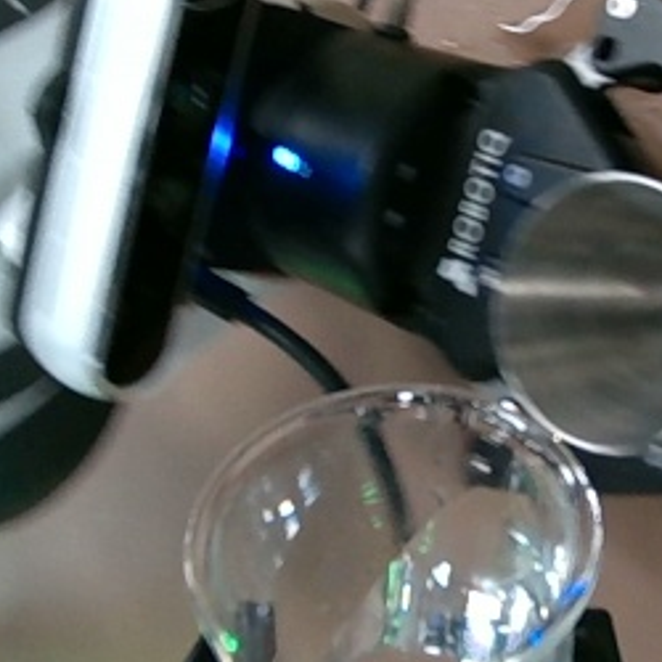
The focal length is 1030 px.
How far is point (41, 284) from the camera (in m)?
0.190
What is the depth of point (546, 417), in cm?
19.1
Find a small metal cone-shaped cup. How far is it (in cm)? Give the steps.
Location: (623, 287)
Edge pixels: (615, 454), (625, 176)
Size in pixels = √((625 − 615)² + (454 − 176)²) = 278 px
Physical size ≈ 5.1 cm
Depth = focal length × physical size ÷ size in pixels = 1030 × 5.1 ÷ 278 = 18.9 cm
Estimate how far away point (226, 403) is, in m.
0.508
